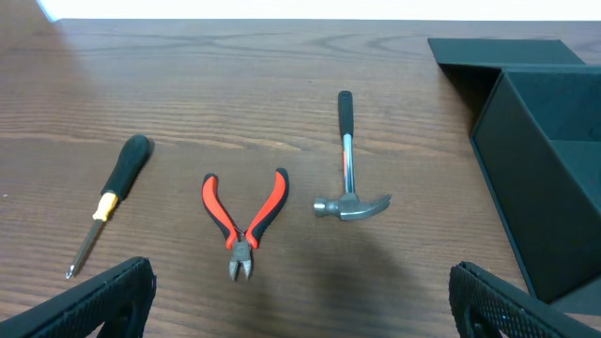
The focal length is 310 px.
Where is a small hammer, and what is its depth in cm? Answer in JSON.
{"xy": [347, 207], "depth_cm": 25.6}
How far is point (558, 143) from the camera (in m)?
0.31
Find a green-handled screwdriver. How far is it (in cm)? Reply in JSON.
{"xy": [134, 155], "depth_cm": 30.0}
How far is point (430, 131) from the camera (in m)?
0.34
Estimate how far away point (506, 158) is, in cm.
25.8
